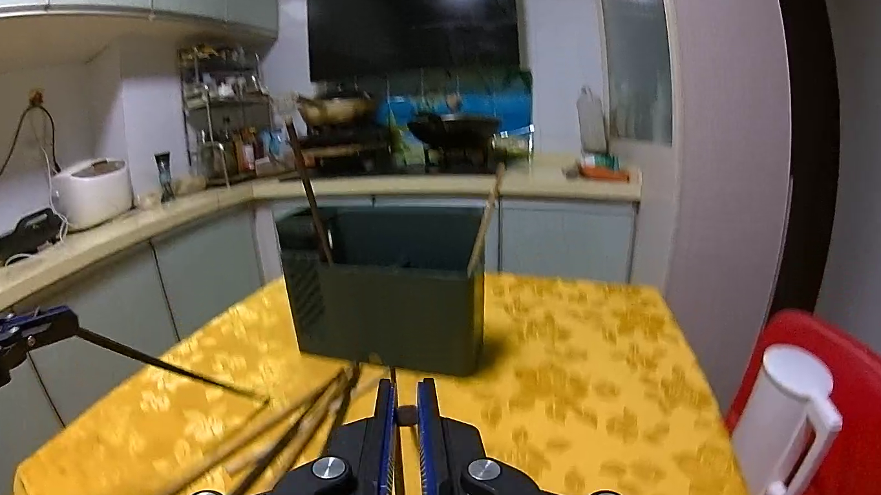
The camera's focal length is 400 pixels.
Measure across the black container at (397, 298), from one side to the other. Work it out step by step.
Real span ~ 16.4 cm
Edge pixels: (379, 362), (381, 208)
Span in pixels = sqrt((381 - 379)**2 + (362 - 208)**2) = 154 px
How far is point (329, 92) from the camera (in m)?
1.290
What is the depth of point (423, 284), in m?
0.369
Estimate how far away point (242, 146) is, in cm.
147.8
